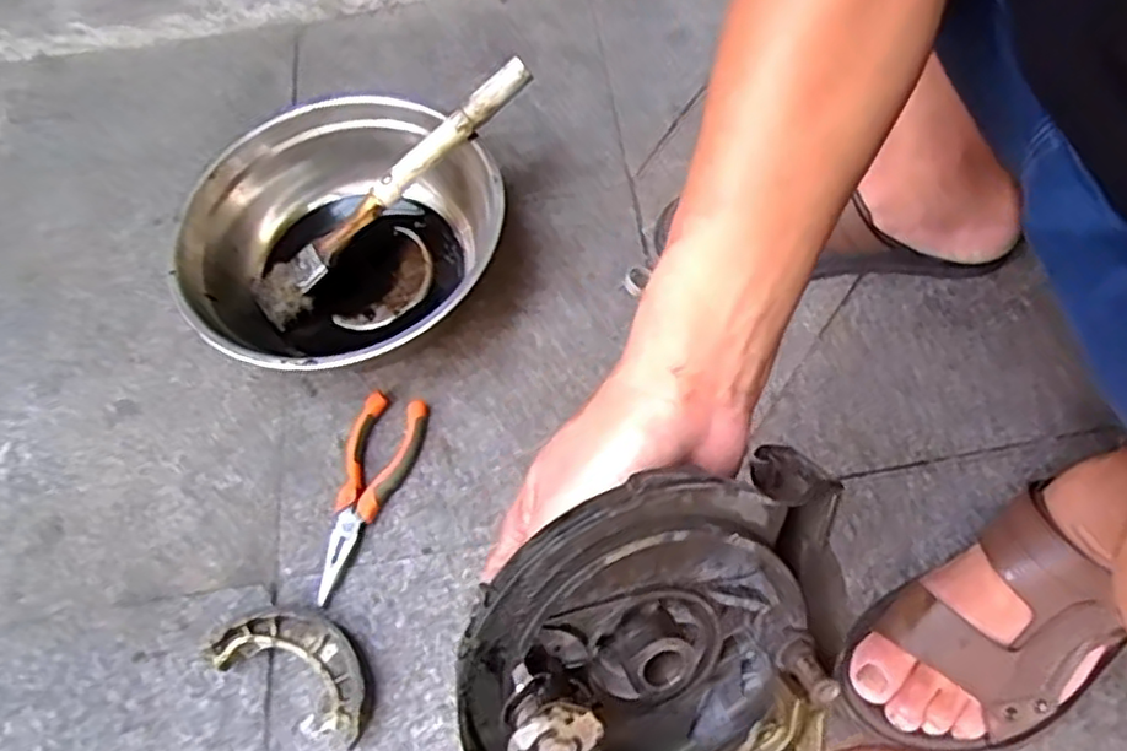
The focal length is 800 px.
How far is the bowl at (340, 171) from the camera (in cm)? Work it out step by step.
Edge pixels: (177, 232), (501, 232)
Actual size across the view ≈ 25.7 cm
Size in pixels = 501 - 177 = 324 px
Depth = focal length × actual size / size in pixels = 800 × 25.7 / 324 = 63.5 cm
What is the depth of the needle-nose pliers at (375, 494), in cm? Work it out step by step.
Edge pixels: (416, 398), (321, 608)
Actual size across the view ≈ 16.6 cm
Size in pixels = √((416 - 321)² + (608 - 398)²) = 230 px
Depth = focal length × actual size / size in pixels = 800 × 16.6 / 230 = 57.7 cm
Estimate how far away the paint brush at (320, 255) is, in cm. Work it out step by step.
Edge pixels: (520, 58), (265, 314)
Actual size across the view ≈ 28.5 cm
Size in pixels = √((520 - 265)² + (314 - 58)²) = 361 px
Depth = focal length × actual size / size in pixels = 800 × 28.5 / 361 = 63.2 cm
